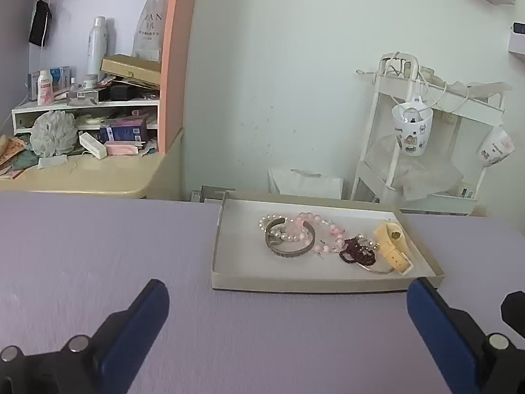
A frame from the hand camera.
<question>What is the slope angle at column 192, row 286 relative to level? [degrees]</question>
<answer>0</answer>
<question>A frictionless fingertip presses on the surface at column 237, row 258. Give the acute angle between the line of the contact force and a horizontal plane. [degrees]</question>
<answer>87</answer>
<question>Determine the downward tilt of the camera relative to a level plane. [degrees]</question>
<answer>28</answer>
